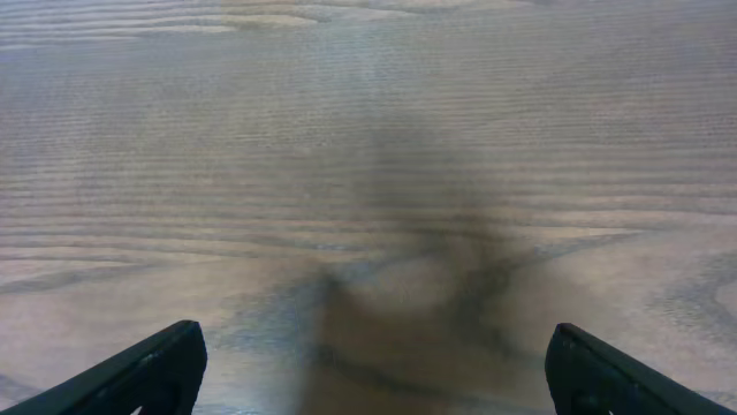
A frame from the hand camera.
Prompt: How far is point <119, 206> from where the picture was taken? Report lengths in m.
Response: 0.216 m from the camera.

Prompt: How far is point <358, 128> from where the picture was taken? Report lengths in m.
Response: 0.229 m from the camera.

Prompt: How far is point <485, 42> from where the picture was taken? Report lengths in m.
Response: 0.255 m from the camera.

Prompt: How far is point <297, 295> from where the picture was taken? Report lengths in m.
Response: 0.186 m from the camera.

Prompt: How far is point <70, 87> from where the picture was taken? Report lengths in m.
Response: 0.262 m from the camera.

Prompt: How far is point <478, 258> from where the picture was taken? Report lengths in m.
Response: 0.188 m from the camera.

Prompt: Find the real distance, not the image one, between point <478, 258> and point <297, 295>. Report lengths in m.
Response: They're about 0.092 m apart.

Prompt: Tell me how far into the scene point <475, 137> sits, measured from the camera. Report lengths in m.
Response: It's 0.221 m away.

